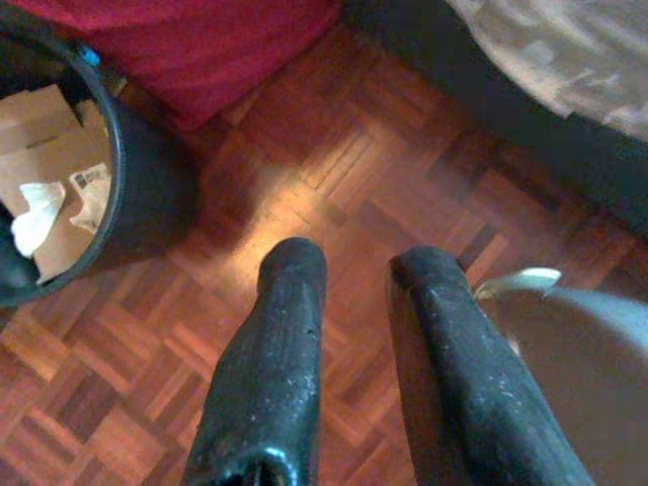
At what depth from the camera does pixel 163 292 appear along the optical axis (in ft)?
2.360

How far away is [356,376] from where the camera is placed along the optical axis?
686 mm

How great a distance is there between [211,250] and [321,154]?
25.2 cm

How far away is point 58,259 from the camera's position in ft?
1.846

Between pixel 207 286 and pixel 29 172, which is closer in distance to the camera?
pixel 29 172

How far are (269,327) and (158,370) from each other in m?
0.754

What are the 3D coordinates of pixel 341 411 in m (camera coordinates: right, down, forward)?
(0.031, 0.287, 0.693)

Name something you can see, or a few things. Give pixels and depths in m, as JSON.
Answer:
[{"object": "black bin", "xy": [71, 172], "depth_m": 0.543}]

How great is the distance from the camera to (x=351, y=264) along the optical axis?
67.8 centimetres

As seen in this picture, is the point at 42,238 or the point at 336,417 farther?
the point at 336,417

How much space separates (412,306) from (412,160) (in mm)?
613

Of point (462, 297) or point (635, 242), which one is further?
point (635, 242)

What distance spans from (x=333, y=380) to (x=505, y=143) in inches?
18.85

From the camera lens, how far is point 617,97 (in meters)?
0.381

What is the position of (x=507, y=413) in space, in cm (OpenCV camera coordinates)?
(2.5, 2.3, 5.4)

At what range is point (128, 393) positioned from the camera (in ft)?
2.428

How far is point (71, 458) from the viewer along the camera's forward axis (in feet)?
2.513

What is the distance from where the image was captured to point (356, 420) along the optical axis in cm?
69.2
